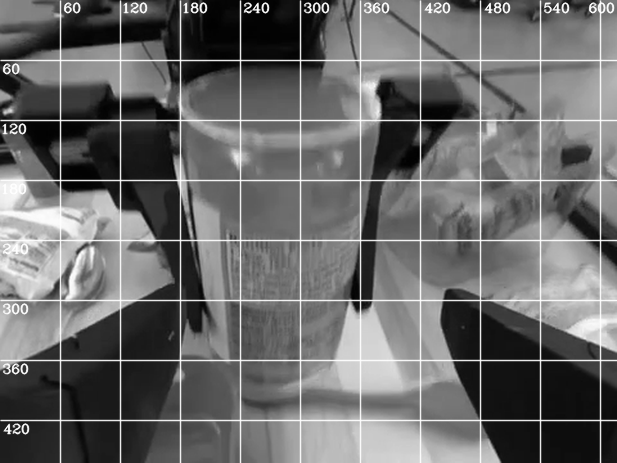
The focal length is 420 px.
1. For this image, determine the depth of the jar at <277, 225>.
113 mm
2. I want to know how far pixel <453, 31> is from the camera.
4083 mm
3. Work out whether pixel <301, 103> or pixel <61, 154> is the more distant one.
pixel <61, 154>
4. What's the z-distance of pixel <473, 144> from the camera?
332 mm
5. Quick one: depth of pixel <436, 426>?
281 mm
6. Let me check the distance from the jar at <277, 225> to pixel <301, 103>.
39 mm
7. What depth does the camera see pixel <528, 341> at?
77 mm
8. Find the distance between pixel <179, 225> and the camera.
155 mm
